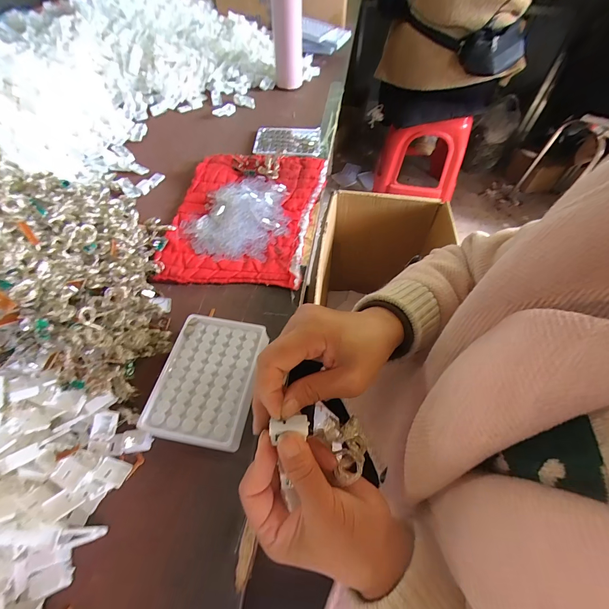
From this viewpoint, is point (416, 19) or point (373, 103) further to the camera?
point (373, 103)

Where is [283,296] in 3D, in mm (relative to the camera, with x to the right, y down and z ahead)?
(-28, -12, 419)

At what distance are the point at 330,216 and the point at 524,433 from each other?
0.709 metres

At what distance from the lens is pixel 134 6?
78.6 centimetres

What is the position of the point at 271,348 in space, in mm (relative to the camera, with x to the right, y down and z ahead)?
(-22, 30, 208)

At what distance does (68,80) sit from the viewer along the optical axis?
64.3 centimetres

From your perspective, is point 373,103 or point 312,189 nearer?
point 312,189

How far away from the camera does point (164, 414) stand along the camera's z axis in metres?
0.303

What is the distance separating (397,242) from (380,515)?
90.1 centimetres

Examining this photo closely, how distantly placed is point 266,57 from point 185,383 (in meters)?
0.901

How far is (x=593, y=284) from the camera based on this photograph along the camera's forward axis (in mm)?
188

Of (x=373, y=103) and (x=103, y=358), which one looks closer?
(x=103, y=358)

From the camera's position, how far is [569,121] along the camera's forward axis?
4.240 feet

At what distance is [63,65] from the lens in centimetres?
64.5

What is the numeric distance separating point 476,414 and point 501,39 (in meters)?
1.305

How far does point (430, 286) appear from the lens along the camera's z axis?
1.013 ft

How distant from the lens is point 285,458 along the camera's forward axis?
8.00 inches

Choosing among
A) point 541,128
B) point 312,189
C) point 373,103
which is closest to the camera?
point 312,189

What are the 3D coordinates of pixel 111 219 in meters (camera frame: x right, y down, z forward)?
(-0.241, -0.106, 0.384)

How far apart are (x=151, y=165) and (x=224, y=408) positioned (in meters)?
0.513

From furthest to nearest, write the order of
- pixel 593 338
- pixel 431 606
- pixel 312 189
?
pixel 312 189 > pixel 431 606 > pixel 593 338

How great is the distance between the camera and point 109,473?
28.8cm

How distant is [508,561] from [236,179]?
1.883ft
